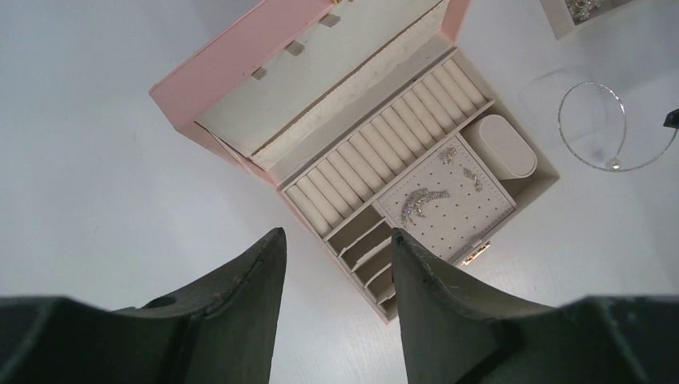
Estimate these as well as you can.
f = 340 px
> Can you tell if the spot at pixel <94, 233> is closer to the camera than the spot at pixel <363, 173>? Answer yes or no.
No
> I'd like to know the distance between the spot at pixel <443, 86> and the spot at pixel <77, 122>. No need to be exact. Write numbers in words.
Four hundred nineteen millimetres
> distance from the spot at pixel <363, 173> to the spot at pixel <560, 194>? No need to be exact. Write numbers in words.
Two hundred sixty-three millimetres
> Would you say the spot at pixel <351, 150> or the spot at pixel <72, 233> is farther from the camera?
The spot at pixel <72, 233>
